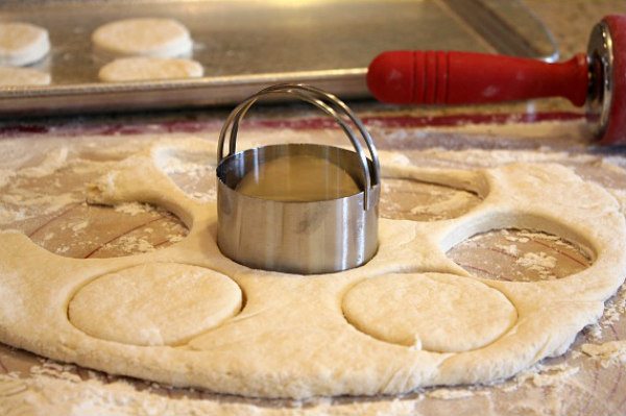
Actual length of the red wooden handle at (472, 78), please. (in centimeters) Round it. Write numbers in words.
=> Eleven centimetres.
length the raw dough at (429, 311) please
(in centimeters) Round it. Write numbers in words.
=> Six centimetres.
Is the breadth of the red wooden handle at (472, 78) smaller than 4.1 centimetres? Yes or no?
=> Yes.
